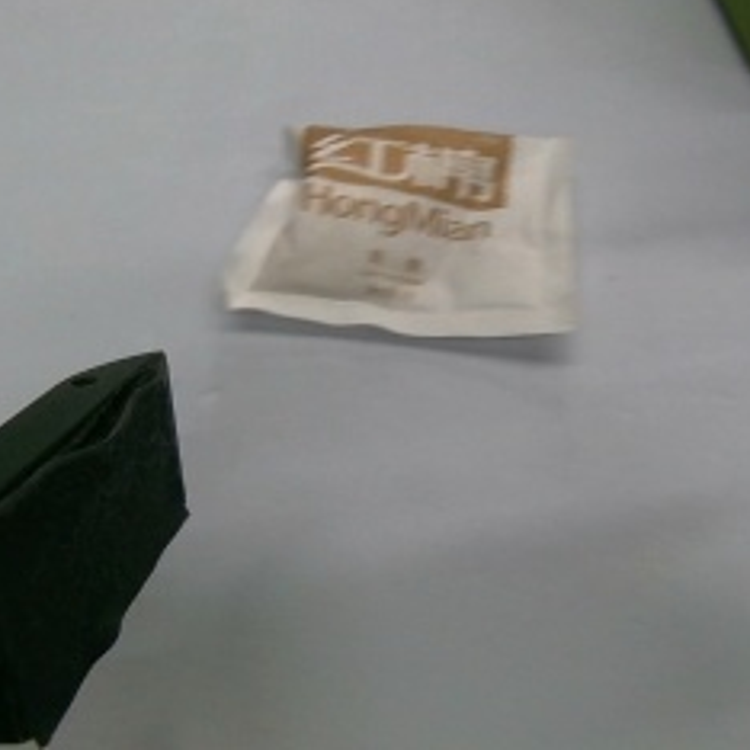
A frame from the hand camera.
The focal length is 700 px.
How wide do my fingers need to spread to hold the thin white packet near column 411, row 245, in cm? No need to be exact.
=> I'd say 4 centimeters.
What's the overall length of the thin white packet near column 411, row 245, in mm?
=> Roughly 65 millimeters.
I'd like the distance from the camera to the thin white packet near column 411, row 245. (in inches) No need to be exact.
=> Approximately 5 inches.
